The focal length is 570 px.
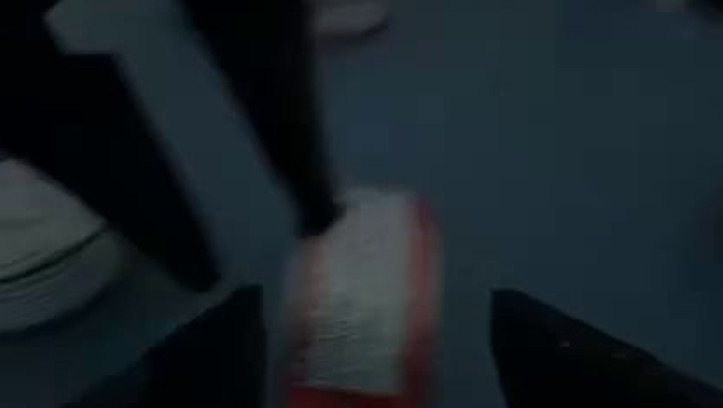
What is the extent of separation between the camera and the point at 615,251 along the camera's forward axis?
0.258 meters

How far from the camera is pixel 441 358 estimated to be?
0.686 ft

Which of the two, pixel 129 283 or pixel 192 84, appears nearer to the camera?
pixel 129 283

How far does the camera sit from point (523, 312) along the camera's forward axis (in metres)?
0.094

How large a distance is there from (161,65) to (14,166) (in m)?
0.172

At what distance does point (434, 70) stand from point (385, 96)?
0.169ft

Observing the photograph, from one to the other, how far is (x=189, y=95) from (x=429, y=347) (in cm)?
27.7

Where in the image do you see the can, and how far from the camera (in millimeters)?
[359,328], 123 millimeters

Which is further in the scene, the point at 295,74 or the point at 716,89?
the point at 716,89

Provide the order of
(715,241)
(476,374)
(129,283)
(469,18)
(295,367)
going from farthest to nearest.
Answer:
(469,18)
(715,241)
(129,283)
(476,374)
(295,367)

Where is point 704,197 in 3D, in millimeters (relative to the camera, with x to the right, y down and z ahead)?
(173, -3, 291)

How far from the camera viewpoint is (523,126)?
33.8 cm

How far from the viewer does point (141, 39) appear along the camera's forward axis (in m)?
0.417

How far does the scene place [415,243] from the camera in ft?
0.452

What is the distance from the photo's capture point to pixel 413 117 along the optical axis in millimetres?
343

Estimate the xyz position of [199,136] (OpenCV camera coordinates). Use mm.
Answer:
(-92, -38, 317)

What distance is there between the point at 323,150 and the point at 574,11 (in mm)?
426

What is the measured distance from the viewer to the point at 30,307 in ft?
0.637
